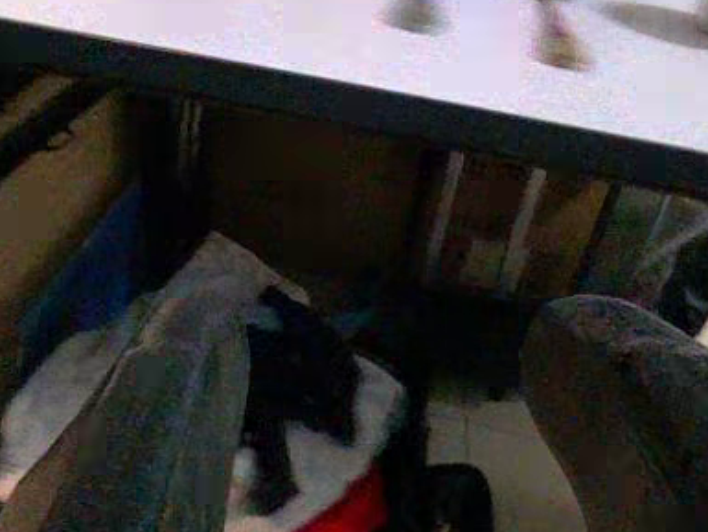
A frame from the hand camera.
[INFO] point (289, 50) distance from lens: 30.4 cm
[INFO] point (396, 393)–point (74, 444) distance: 75.3 cm
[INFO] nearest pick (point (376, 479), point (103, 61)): point (103, 61)
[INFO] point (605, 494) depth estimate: 8.3 cm
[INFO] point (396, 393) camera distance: 80.6 cm
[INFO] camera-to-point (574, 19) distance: 39.0 cm
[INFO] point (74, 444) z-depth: 6.5 cm
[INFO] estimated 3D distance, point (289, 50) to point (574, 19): 17.2 cm
